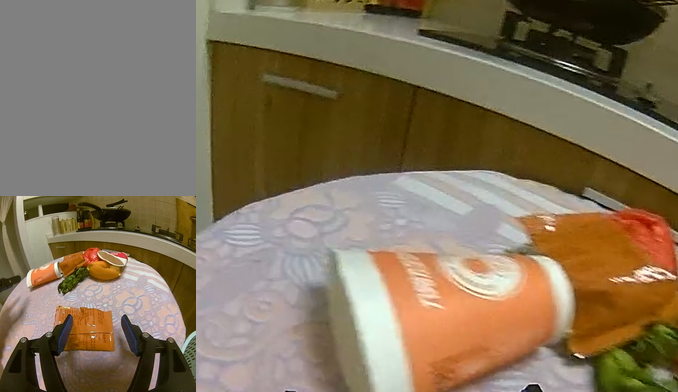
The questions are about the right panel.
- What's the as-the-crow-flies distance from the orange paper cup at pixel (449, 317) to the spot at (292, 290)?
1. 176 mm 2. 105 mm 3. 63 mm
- 2
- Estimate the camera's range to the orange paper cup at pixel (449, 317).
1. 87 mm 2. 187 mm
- 2
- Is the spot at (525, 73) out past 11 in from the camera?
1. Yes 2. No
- 1
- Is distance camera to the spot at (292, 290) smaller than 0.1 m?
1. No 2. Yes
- 1
